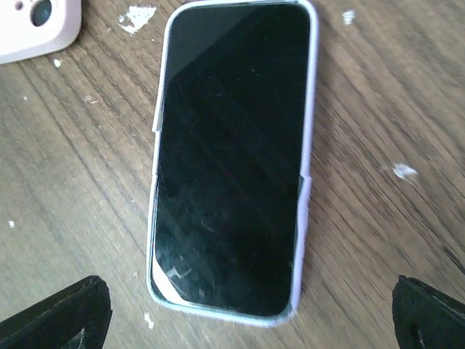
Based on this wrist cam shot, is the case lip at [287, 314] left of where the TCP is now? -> No.
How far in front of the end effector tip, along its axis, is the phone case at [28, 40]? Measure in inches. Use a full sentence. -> Projected onto the approach axis, the distance from the fingertips to the phone case at [28, 40] comes to 4.4 inches.
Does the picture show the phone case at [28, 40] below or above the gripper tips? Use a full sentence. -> The phone case at [28, 40] appears above the gripper tips in the picture.
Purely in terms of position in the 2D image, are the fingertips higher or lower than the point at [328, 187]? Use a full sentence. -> The fingertips are lower in the 2D image.
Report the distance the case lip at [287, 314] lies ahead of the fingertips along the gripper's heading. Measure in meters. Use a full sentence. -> Moving straight along its axis, the tool tip reaches the level of the case lip at [287, 314] after 0.029 meters.
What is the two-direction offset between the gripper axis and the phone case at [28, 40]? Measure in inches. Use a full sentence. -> Aligning the claw with the phone case at [28, 40] in the tool frame takes 4.9 inches to the left and 2.9 inches up.
